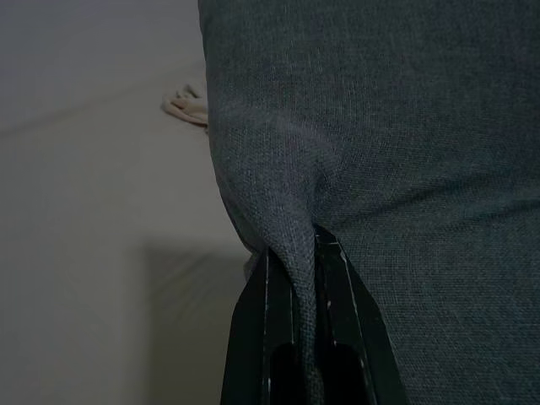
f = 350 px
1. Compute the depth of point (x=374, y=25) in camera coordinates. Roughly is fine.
About 13 centimetres.
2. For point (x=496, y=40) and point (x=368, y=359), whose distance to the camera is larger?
Point (x=496, y=40).
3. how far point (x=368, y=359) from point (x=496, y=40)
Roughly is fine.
About 13 centimetres.
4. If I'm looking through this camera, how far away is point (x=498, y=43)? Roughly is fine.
About 13 centimetres.
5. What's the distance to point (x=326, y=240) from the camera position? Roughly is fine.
About 9 centimetres.
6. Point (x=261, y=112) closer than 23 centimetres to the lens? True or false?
True.
